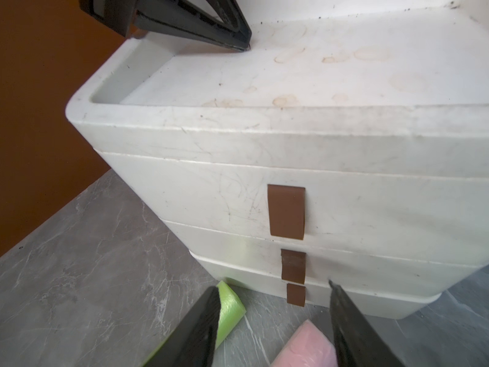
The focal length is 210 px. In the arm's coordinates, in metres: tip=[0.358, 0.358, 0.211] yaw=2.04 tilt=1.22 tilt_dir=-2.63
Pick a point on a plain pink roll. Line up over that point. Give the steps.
Plain pink roll: at (308, 350)
Where the gripper would land: (295, 345)
Gap right in the image ~ 0.013 m
Gap up in the image ~ -0.005 m
Image right, in the arm's axes = (cos(yaw), sin(yaw)) = (cos(2.04), sin(2.04)) = (-0.452, 0.892)
Image up, in the arm's axes = (-sin(yaw), cos(yaw)) = (-0.892, -0.452)
Move = gap right * image right + gap up * image up = 0.013 * (-0.452, 0.892) + (-0.005) * (-0.892, -0.452) = (-0.001, 0.014) m
Goal = tip + move = (0.358, 0.358) + (-0.001, 0.014) = (0.357, 0.372) m
Distance to move = sqrt((-0.001)**2 + 0.014**2) = 0.014 m
Lined up already (within 0.02 m)? 0.014 < 0.02, so yes
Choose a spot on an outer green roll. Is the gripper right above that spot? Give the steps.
Outer green roll: at (233, 311)
Where the gripper would land: (295, 345)
Gap right in the image ~ -0.069 m
Gap up in the image ~ 0.030 m
Image right, in the arm's axes = (cos(yaw), sin(yaw)) = (cos(2.04), sin(2.04)) = (-0.452, 0.892)
Image up, in the arm's axes = (-sin(yaw), cos(yaw)) = (-0.892, -0.452)
Move = gap right * image right + gap up * image up = -0.069 * (-0.452, 0.892) + 0.030 * (-0.892, -0.452) = (0.004, -0.075) m
Goal = tip + move = (0.358, 0.358) + (0.004, -0.075) = (0.362, 0.283) m
Distance to move = sqrt(0.004**2 + (-0.075)**2) = 0.075 m
Lined up (within 0.02 m)? 0.075 >= 0.02, so no
